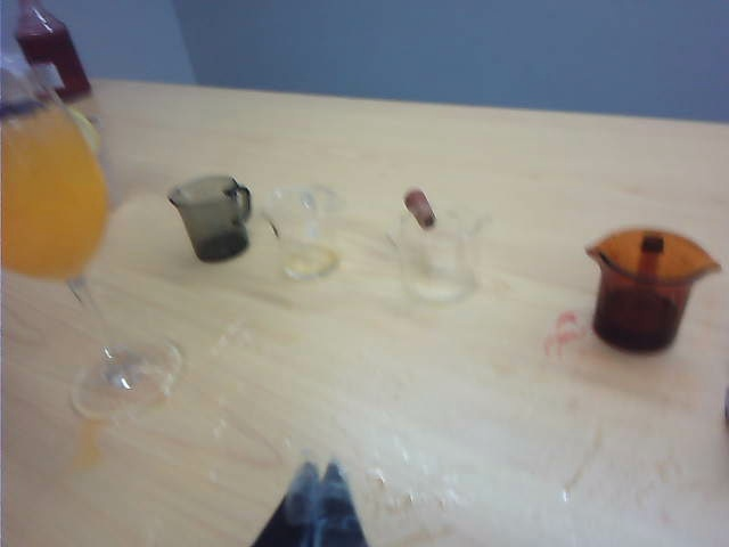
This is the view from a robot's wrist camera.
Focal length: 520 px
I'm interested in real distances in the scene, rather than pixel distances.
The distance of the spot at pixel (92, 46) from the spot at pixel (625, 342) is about 90.4 in.
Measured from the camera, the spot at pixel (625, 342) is 12.8 in away.
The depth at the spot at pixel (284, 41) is 81.2 in.
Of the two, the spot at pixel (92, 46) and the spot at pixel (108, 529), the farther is the spot at pixel (92, 46).
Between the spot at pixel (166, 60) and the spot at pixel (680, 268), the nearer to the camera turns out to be the spot at pixel (680, 268).
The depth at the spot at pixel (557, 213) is 18.6 in.
